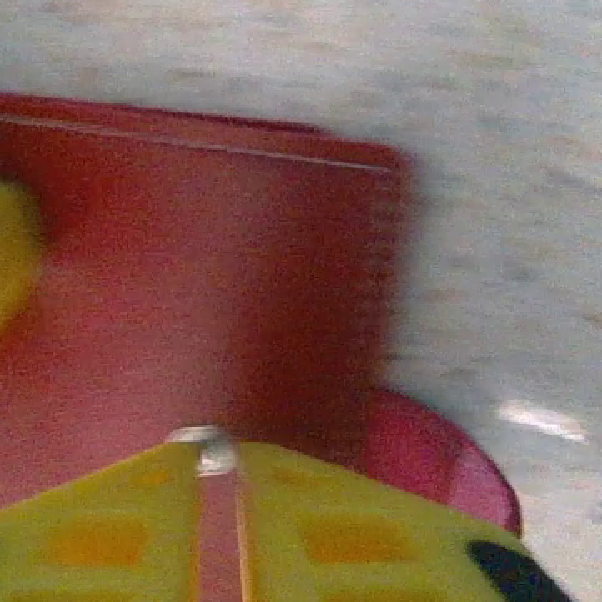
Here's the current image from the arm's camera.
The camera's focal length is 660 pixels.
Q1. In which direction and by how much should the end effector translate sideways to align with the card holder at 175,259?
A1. Left 0.7 centimeters

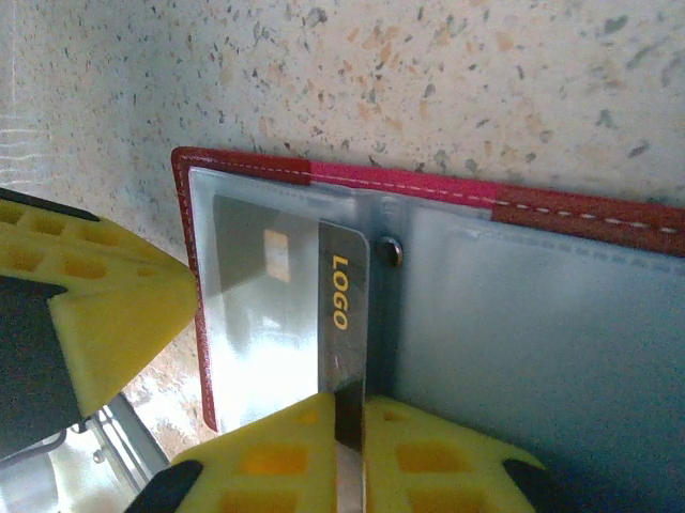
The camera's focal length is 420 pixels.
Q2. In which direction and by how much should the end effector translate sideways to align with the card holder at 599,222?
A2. Right 3.4 centimeters

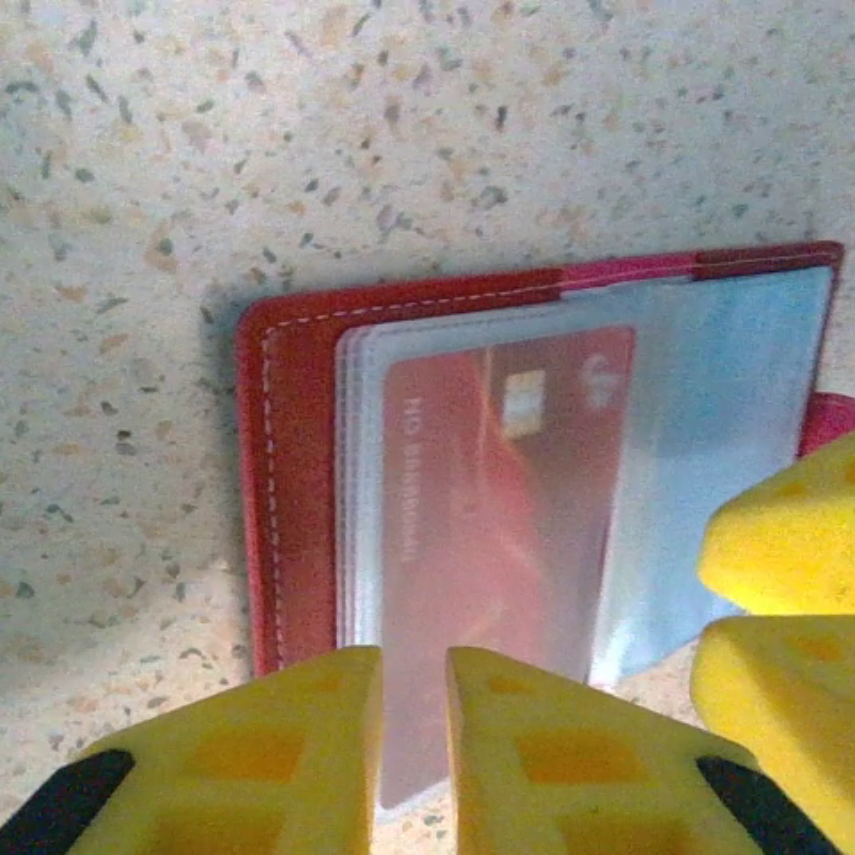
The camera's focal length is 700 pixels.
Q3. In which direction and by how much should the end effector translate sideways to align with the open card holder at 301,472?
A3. Left 1.6 centimeters

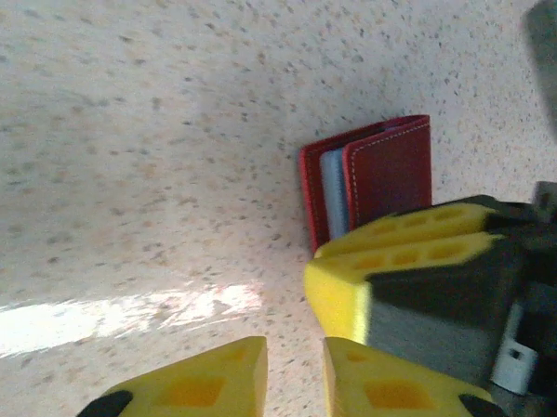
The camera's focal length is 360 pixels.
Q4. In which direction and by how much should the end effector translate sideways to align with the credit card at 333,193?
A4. Right 1.7 centimeters

